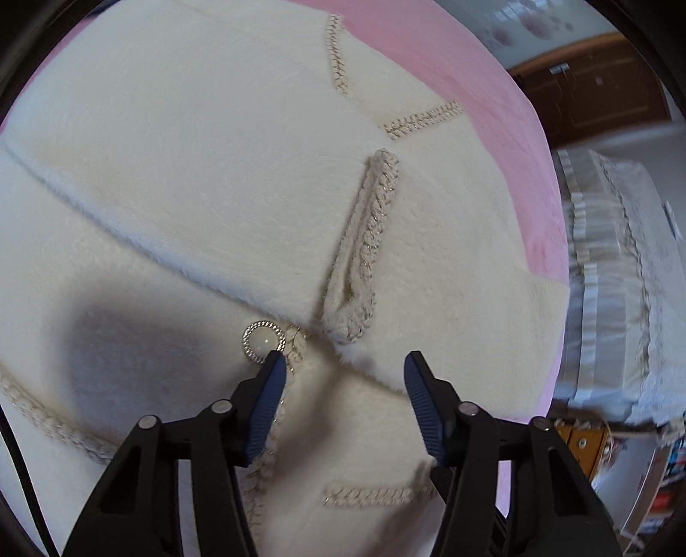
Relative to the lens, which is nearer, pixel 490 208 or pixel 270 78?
pixel 270 78

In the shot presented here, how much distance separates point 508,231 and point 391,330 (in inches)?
8.15

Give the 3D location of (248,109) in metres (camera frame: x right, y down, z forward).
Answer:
(-0.057, -0.109, 0.124)

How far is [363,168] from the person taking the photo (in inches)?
6.11

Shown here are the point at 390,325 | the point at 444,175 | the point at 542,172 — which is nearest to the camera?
the point at 390,325

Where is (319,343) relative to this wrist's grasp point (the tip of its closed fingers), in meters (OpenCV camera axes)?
(-0.011, -0.007, 0.000)

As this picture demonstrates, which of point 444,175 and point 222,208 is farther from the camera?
point 444,175

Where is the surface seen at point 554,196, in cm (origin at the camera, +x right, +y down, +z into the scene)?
(58.7, -25.9, 51.3)

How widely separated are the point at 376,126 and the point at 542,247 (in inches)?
14.75

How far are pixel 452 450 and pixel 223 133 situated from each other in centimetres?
17.4

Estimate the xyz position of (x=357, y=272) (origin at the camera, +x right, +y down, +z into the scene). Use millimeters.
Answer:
(8, -9, 136)

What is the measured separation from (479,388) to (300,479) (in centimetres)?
15.2

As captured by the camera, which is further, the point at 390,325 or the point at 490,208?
the point at 490,208

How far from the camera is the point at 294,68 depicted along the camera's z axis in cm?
13.6

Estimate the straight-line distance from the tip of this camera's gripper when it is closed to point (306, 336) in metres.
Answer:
0.021

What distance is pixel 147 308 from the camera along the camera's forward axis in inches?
3.60

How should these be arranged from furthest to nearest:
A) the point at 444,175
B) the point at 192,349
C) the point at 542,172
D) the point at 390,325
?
the point at 542,172 > the point at 444,175 > the point at 390,325 > the point at 192,349

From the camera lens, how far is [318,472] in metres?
0.120

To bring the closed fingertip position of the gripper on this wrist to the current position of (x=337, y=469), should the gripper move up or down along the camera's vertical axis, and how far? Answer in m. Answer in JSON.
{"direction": "down", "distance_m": 0.069}

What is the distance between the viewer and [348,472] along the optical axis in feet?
0.422

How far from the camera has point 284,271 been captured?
0.124m

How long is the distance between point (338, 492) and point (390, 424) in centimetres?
5.4

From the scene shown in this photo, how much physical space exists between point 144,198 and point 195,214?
0.029 m

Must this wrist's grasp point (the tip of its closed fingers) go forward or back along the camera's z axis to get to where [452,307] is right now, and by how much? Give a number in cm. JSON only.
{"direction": "forward", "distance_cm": 4.5}

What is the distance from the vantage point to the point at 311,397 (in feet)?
0.413

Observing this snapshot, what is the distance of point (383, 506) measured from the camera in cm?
13.6

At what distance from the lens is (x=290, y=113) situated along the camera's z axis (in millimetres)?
137
